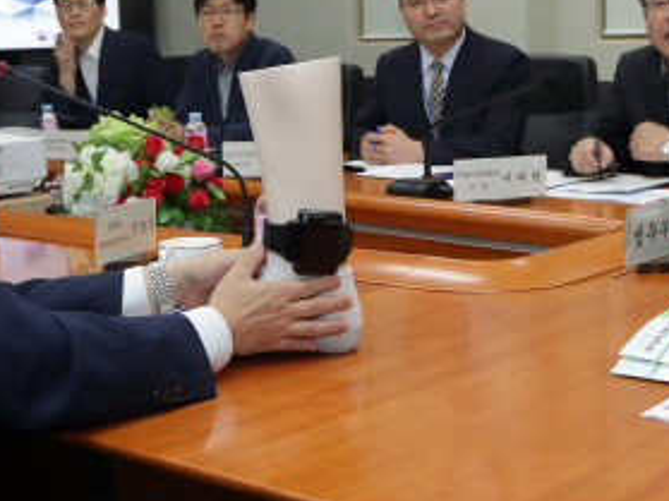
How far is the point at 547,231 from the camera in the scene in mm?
2530

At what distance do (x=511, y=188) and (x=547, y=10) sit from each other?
2419 mm

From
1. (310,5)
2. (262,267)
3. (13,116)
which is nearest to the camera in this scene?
(262,267)

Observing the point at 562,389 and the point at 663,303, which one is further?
the point at 663,303

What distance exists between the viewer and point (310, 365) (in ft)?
4.94

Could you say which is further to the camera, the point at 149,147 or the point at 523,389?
the point at 149,147

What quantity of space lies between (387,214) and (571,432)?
1707 mm

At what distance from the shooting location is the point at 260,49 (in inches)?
189

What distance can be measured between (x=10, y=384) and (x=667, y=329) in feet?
2.54

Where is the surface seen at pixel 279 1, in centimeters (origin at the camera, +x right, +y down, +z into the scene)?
(-29, -130, 619)

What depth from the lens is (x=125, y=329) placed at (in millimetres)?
1325

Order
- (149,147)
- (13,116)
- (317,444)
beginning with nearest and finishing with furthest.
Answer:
(317,444) < (149,147) < (13,116)

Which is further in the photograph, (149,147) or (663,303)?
(149,147)

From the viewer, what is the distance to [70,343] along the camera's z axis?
4.12ft

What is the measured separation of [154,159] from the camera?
2679mm

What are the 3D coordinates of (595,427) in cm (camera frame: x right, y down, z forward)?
(27, 18, 122)

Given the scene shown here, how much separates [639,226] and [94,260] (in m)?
1.05

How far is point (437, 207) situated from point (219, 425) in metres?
1.54

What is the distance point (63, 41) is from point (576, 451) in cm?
460

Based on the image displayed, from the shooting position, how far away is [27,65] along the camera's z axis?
6.49 metres

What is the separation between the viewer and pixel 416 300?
6.10 feet

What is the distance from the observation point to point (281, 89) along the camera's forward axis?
1.36 meters

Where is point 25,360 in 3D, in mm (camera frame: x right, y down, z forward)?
(-293, 104, 1199)
